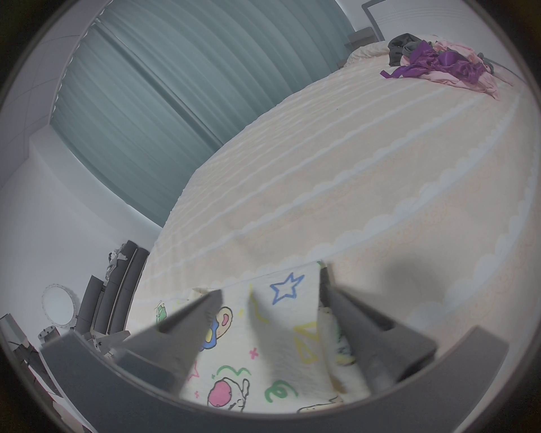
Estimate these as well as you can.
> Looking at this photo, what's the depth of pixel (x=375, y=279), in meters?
0.085 meters
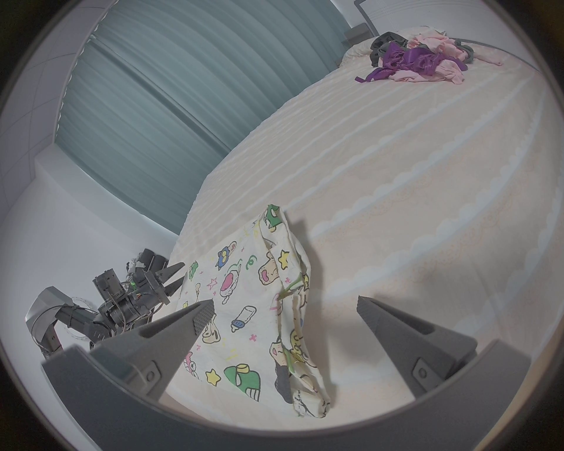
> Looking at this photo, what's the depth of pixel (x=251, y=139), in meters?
0.833 meters
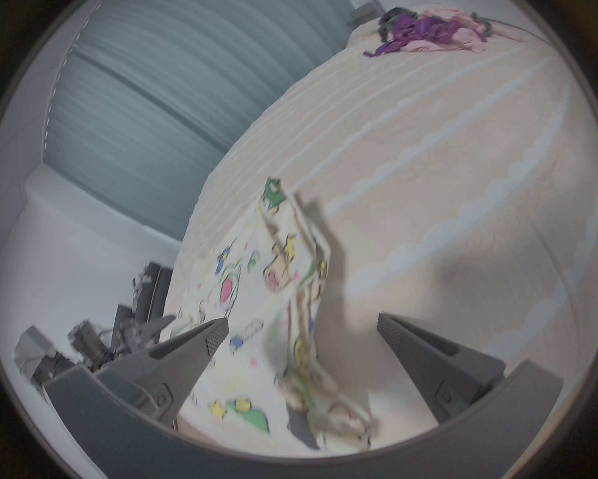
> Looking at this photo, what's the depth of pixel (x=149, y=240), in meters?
1.647 meters
